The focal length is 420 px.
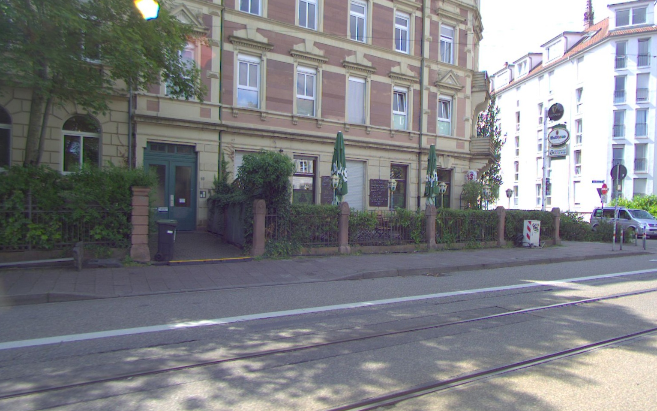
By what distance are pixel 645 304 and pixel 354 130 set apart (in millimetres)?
14452

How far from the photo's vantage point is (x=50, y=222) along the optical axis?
29.7 ft

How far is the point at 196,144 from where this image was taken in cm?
1608

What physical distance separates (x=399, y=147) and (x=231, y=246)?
36.8 ft

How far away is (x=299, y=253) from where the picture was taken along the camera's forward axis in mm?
11461

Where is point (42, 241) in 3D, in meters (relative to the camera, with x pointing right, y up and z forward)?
(-5.97, -0.72, 8.92)

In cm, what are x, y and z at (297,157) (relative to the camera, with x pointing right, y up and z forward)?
(-140, 205, 1884)

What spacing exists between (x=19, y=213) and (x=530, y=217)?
15.8 metres

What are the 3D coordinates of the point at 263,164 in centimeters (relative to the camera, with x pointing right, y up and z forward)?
(-166, 100, 1090)

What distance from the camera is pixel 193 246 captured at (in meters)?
12.4

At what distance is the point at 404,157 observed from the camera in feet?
69.4

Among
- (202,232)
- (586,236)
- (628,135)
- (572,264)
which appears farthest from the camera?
(628,135)

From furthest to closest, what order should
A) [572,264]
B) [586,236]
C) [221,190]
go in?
[586,236], [221,190], [572,264]

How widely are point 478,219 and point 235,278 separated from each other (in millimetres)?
10047

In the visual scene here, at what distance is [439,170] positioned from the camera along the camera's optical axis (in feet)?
76.7

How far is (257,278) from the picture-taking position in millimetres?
8885

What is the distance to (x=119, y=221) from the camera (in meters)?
9.69

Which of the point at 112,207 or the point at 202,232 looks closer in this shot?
the point at 112,207

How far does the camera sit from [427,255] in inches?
492

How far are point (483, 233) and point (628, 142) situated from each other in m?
26.0

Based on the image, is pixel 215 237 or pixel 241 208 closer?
pixel 241 208

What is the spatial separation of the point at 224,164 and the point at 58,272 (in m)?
9.03

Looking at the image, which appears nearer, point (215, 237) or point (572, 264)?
point (572, 264)
